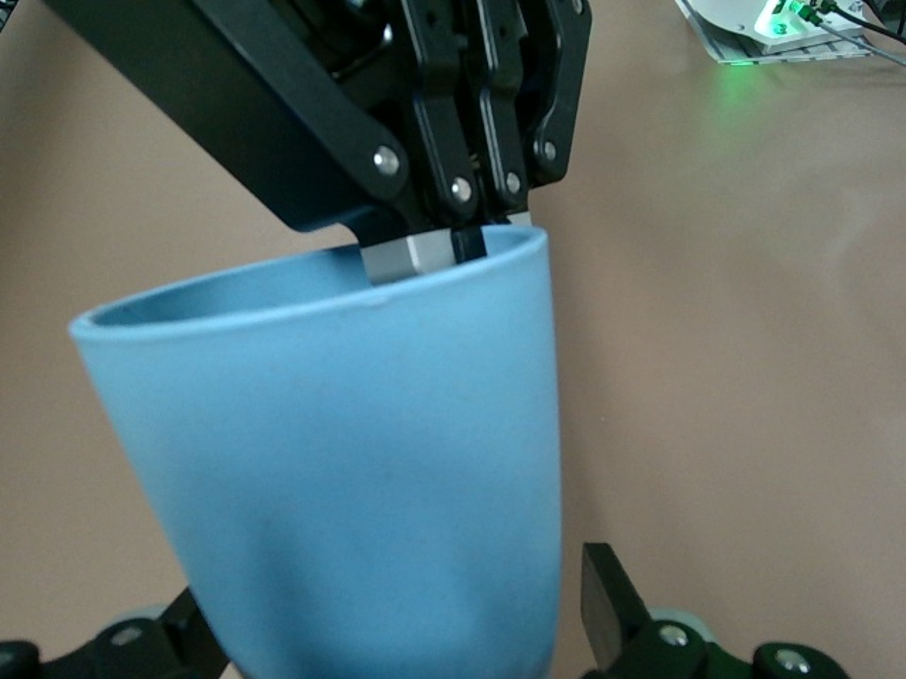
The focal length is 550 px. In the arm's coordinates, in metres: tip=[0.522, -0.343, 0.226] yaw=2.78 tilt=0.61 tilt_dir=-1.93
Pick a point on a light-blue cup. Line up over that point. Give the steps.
Light-blue cup: at (341, 442)
Spot straight below the gripper: (422, 552)
Error right in the picture ~ -0.006 m
Error up in the picture ~ 0.001 m
Picture right, in the arm's axes = (cos(yaw), sin(yaw)) = (cos(2.78), sin(2.78)) = (-0.935, 0.354)
Picture up, in the arm's axes = (-sin(yaw), cos(yaw)) = (-0.354, -0.935)
Move = error right * picture right + error up * picture up = -0.006 * (-0.935, 0.354) + 0.001 * (-0.354, -0.935) = (0.005, -0.003) m
Goal = tip + move = (0.522, -0.343) + (0.005, -0.003) = (0.527, -0.346) m
Length of the move = sqrt(0.005**2 + (-0.003)**2) = 0.006 m
Lined up to begin with (within 0.02 m)? 0.006 < 0.02, so yes
